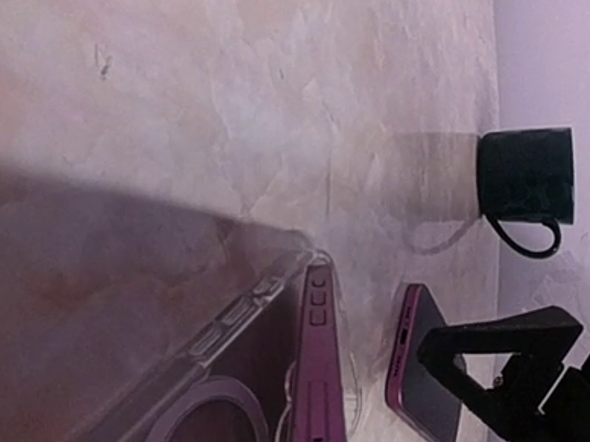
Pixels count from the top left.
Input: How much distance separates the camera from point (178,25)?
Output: The depth is 12.8 cm.
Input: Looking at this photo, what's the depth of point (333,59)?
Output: The depth is 20.4 cm.
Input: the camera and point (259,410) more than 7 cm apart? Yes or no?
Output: yes
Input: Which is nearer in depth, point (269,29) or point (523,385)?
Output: Closer: point (269,29)
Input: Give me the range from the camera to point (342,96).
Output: Around 21.1 cm.
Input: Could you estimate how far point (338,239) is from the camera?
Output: Somewhere near 20.8 cm.
